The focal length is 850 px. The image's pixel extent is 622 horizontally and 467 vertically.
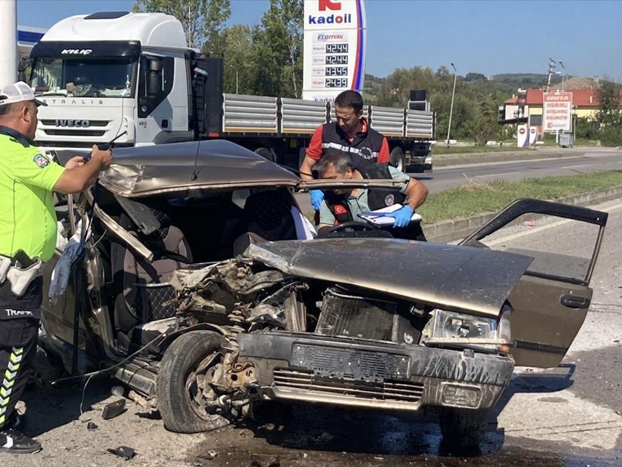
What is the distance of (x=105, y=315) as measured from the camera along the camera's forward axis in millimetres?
4622

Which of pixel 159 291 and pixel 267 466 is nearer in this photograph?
pixel 267 466

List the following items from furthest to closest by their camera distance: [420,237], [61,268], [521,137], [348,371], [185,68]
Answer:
[521,137], [185,68], [420,237], [61,268], [348,371]

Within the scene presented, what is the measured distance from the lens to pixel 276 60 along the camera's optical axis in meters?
37.9

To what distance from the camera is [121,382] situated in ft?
15.6

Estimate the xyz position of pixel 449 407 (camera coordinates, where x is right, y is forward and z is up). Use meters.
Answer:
(0.62, 3.80, -0.78)

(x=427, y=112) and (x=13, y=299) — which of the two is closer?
(x=13, y=299)

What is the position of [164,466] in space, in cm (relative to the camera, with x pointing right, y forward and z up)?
(-69, 400, -110)

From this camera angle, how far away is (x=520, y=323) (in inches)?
192

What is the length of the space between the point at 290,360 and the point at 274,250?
0.72 meters

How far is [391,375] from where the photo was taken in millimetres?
3744

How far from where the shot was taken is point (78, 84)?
1513cm

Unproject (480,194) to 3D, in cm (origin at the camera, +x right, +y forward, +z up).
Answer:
(324, 1632, 75)

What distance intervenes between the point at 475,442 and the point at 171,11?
3516 cm

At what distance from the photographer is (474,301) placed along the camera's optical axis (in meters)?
3.80

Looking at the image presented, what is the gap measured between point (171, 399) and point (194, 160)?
141 centimetres

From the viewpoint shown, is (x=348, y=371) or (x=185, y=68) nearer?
(x=348, y=371)

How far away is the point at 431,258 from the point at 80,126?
11.8m

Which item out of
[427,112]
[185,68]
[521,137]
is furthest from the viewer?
[521,137]

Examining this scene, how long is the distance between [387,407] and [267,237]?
187 centimetres

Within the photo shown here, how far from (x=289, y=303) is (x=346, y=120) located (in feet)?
7.73

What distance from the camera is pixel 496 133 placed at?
62673 mm

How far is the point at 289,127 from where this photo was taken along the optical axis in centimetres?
1963
